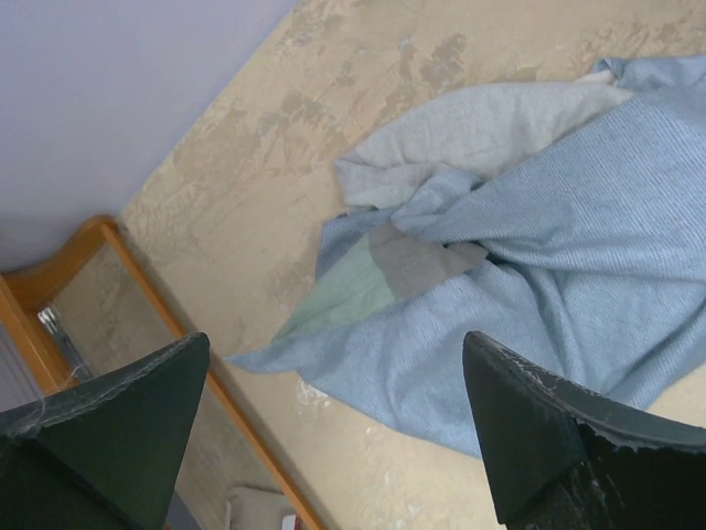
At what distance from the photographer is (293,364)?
35.0cm

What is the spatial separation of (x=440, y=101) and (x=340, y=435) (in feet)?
1.200

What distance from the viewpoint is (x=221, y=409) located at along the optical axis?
0.501 metres

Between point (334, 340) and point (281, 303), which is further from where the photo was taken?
point (281, 303)

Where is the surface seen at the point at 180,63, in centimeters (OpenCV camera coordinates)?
(-19.3, -22.2, 46.0)

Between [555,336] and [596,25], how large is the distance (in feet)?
1.015

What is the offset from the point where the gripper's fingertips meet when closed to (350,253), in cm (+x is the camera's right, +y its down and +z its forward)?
(0.2, -3.7, 19.5)

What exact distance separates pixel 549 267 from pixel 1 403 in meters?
0.569

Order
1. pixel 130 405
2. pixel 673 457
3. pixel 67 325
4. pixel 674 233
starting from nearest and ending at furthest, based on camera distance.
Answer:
pixel 673 457 → pixel 130 405 → pixel 674 233 → pixel 67 325

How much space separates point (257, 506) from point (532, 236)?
0.404m

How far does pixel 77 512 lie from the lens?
78 millimetres

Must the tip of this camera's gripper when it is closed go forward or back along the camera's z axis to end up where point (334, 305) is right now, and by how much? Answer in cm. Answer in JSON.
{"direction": "forward", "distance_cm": 18.8}

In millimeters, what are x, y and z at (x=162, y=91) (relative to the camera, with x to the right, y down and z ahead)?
(-217, -197, 471)

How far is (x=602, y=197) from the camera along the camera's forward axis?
0.369m

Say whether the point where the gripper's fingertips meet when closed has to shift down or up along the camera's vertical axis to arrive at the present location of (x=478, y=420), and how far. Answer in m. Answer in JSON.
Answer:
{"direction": "down", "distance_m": 0.021}

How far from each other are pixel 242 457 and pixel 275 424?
57mm

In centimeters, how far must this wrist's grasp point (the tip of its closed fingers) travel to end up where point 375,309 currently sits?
17.8

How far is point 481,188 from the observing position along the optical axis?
38.8cm

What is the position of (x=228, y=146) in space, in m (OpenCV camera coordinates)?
(-0.157, -0.148, 0.519)

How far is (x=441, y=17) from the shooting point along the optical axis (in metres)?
0.460

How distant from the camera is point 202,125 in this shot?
530 millimetres

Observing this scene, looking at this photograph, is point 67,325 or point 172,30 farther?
point 67,325

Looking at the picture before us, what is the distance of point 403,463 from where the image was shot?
446mm

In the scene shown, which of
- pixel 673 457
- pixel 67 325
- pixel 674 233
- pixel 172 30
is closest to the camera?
pixel 673 457

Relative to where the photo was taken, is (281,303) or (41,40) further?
(281,303)

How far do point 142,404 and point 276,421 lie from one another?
41.0 cm

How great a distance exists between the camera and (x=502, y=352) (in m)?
0.120
